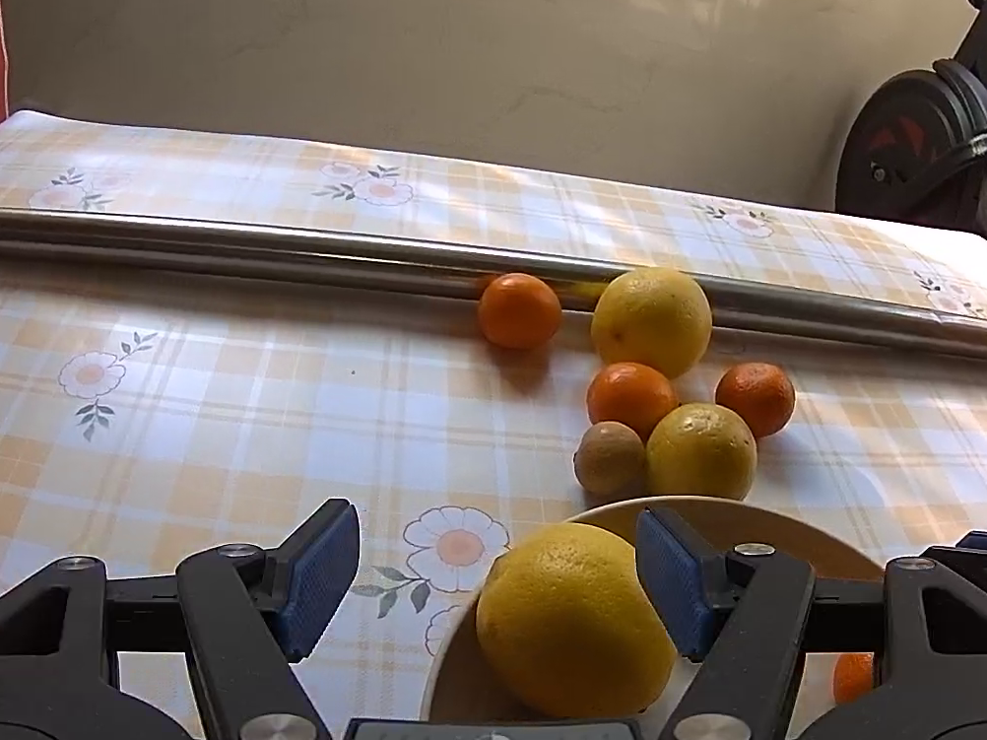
Which is nearer to bumping into the bottom border of the picture: the small orange @ 516,313 or the large yellow citrus @ 570,634? Answer in JSON.
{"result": "the large yellow citrus"}
Shove the exercise bike @ 938,145 away from the large yellow citrus @ 570,634: does it go right or left in this picture? Answer in JSON.
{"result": "right"}
Does the exercise bike @ 938,145 fall inside the right half of the frame? Answer in JSON.
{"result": "yes"}
Does the right half of the photo contain more or less of the long metal tube @ 308,256 than the left half? Answer in JSON.
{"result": "less"}
Putting the long metal tube @ 308,256 and the small orange @ 516,313 in a lunchbox without changing their sideways order in the image, on which side does the small orange @ 516,313 end up: left or right? Answer in JSON.
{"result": "right"}
If an ultrasonic sensor beside the lens pinged both, which echo would return last: the long metal tube @ 308,256 or the exercise bike @ 938,145? Answer in JSON.
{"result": "the exercise bike"}
